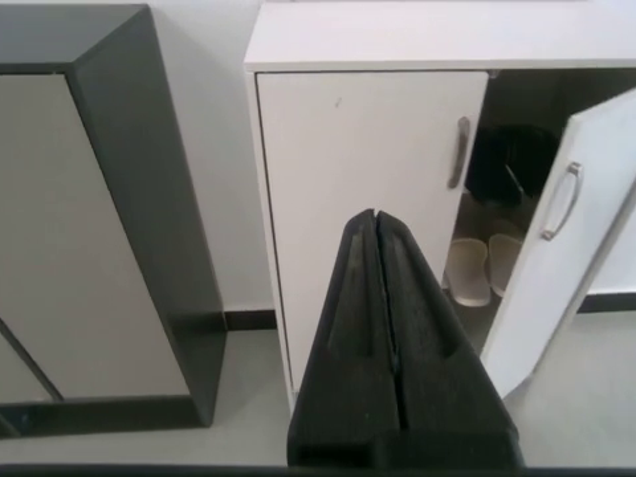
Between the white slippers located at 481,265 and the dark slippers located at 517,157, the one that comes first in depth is the dark slippers.
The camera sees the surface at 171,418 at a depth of 35.1in.
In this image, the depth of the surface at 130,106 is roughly 22.1in.
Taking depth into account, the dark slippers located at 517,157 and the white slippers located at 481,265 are 8.0in apart.
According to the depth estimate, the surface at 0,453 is 35.2in from the camera.
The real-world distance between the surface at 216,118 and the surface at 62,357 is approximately 18.3in.
